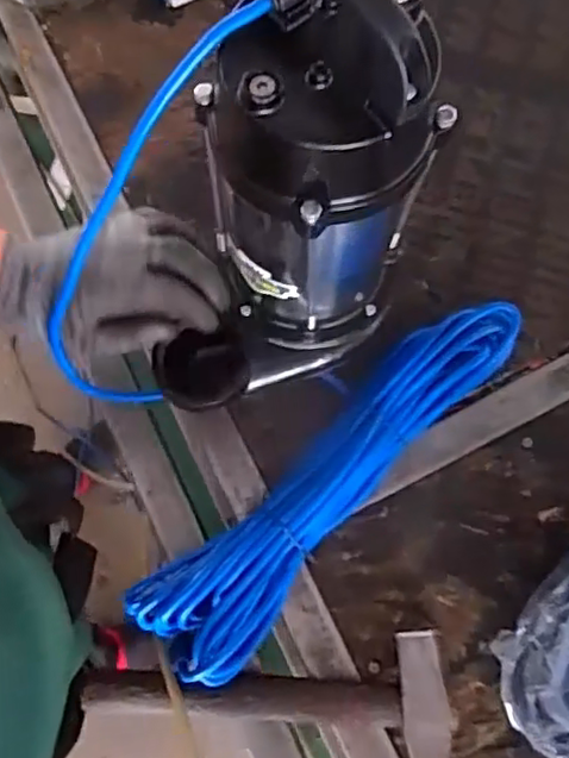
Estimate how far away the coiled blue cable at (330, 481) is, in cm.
60.2
